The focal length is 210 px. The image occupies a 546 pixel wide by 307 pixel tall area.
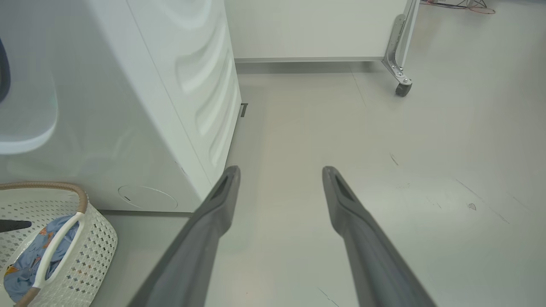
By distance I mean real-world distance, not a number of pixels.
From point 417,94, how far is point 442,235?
0.56 metres

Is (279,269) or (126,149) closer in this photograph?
(126,149)

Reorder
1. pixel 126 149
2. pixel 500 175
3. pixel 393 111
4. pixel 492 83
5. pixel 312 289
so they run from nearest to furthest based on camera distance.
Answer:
pixel 126 149 → pixel 312 289 → pixel 500 175 → pixel 393 111 → pixel 492 83

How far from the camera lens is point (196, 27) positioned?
0.36 meters

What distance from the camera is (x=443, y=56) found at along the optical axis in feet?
3.26

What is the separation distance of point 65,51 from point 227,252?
392 millimetres

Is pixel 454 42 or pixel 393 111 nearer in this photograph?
pixel 393 111

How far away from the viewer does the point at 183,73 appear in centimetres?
32.5

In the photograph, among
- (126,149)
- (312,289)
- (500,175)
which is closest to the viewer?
(126,149)

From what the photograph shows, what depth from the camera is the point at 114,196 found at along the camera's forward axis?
40.5 cm

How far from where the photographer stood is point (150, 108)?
25.4 centimetres

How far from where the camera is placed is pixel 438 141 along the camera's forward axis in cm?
61.0

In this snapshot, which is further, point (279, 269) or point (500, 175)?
point (500, 175)

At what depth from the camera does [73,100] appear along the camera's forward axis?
237mm

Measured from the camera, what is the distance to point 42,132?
11.52 inches

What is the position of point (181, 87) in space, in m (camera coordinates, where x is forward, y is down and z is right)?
(0.324, -0.098, -0.139)

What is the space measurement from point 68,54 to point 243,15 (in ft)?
2.14

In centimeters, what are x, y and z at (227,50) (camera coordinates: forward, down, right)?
(54.6, -26.3, -11.6)

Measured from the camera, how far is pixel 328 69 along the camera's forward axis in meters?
0.92

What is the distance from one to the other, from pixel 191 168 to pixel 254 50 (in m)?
0.61

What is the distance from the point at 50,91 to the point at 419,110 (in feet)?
2.99

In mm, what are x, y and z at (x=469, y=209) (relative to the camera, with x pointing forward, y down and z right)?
(462, 138, 459)

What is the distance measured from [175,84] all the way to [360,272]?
0.32 metres
